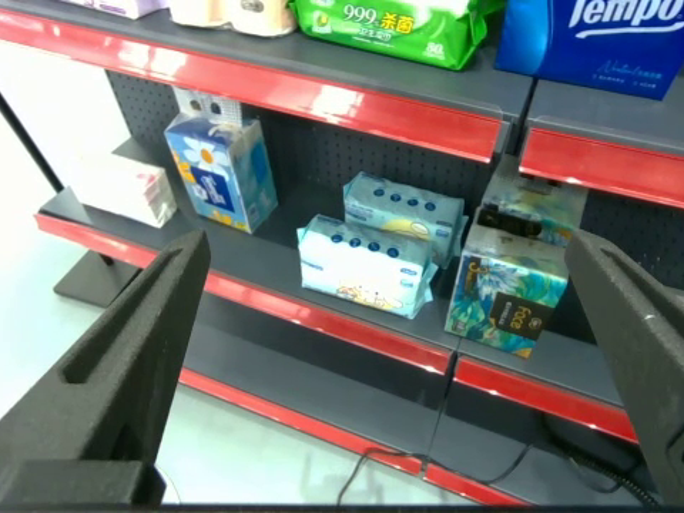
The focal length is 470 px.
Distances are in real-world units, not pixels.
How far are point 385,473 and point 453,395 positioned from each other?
8.94 inches

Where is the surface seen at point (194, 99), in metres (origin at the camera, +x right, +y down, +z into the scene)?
(-0.240, -0.258, 0.775)

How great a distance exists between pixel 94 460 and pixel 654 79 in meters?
0.501

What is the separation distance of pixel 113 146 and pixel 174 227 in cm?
33.8

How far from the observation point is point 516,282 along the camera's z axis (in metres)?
0.578

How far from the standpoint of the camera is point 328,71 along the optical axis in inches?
17.79

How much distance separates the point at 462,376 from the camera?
69.9 cm

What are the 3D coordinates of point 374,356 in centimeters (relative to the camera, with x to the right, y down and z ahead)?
(7.6, 23.5, 108.6)

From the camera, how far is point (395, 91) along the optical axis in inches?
16.93

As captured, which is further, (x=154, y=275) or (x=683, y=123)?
(x=683, y=123)

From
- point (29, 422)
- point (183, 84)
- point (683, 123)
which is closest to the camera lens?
point (29, 422)

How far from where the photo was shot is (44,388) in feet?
0.258

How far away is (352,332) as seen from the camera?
0.739 m

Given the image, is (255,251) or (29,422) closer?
(29,422)

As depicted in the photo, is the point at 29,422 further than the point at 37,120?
No

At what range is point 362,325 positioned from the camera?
0.722 m

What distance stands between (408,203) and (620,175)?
405 millimetres

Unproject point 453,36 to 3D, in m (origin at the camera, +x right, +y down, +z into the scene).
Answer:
(0.106, -0.207, 0.438)

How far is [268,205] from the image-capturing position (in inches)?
34.38

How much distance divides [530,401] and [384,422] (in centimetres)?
39.1

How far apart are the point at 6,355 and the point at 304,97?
1.299 metres

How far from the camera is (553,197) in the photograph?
0.641 metres

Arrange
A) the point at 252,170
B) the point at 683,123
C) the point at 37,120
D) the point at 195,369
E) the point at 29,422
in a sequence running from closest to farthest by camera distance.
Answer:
the point at 29,422
the point at 683,123
the point at 252,170
the point at 195,369
the point at 37,120
